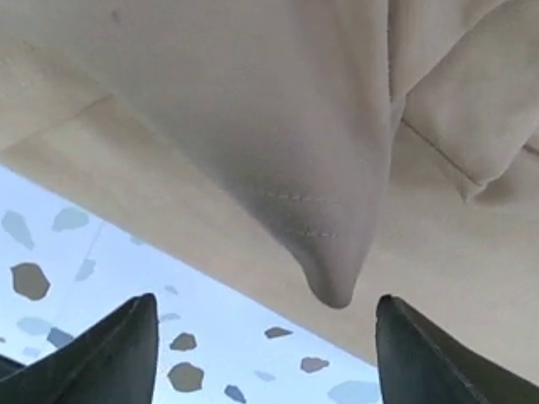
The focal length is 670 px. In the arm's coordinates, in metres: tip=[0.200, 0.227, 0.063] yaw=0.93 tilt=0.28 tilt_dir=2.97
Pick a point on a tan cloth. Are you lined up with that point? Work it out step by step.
Tan cloth: at (529, 17)
Where the gripper would land: (291, 176)
Error right in the picture ~ 0.051 m
Error up in the picture ~ 0.058 m
Picture right, in the arm's axes = (cos(yaw), sin(yaw)) = (cos(0.93), sin(0.93)) = (0.598, 0.802)
Picture up, in the arm's axes = (-sin(yaw), cos(yaw)) = (-0.802, 0.598)
Move = error right * picture right + error up * picture up = 0.051 * (0.598, 0.802) + 0.058 * (-0.802, 0.598) = (-0.016, 0.076) m
Target = tip + move = (0.200, 0.227) + (-0.016, 0.076) = (0.184, 0.303) m
Length of the move = sqrt((-0.016)**2 + 0.076**2) = 0.078 m
Lined up (within 0.02 m)? 0.078 >= 0.02, so no
